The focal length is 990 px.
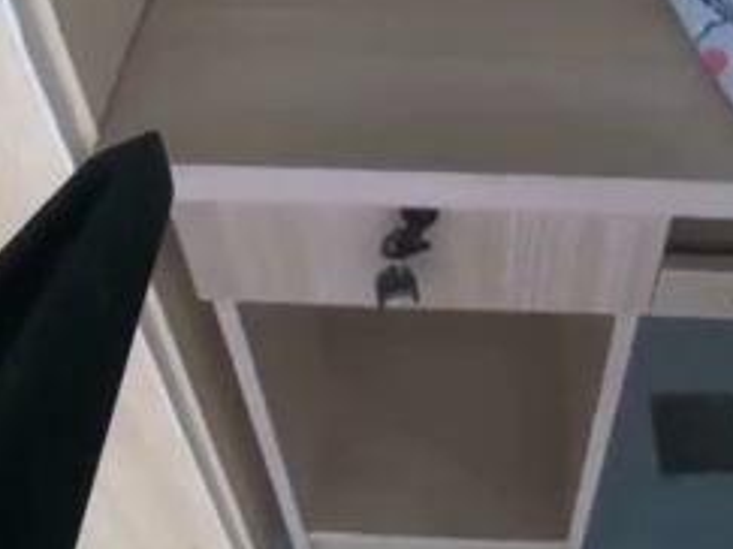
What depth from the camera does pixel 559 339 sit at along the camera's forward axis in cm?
99.4

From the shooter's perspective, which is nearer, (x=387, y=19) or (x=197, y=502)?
(x=387, y=19)

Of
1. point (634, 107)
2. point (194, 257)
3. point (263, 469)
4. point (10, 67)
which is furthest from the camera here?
point (263, 469)

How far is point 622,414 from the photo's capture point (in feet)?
3.545

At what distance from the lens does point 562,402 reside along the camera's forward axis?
973 millimetres

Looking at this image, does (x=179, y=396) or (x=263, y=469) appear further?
(x=263, y=469)

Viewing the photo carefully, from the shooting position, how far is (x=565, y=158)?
1.608 ft

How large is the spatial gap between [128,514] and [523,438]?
37.3 cm

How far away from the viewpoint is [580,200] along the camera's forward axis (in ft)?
1.604

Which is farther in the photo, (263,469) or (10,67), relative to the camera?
(263,469)

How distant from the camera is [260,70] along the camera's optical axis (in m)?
0.537

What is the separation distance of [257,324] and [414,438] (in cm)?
33.5

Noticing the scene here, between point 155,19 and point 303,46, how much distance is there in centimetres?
8.8

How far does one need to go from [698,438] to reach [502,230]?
0.627 meters

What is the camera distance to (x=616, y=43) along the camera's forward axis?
21.09 inches

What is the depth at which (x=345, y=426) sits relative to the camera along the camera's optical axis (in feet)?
3.233

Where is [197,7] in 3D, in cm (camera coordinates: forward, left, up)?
(56.9, 9.5, 15.3)

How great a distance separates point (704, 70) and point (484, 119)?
0.127 metres

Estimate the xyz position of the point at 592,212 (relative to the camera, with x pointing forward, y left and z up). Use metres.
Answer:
(0.495, -0.116, 0.031)

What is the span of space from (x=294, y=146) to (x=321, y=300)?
124mm

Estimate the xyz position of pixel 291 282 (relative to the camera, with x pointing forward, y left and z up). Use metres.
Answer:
(0.585, 0.042, -0.004)

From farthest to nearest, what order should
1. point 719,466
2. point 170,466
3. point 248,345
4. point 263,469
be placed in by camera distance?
point 719,466 → point 263,469 → point 170,466 → point 248,345

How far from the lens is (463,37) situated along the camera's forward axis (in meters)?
0.544
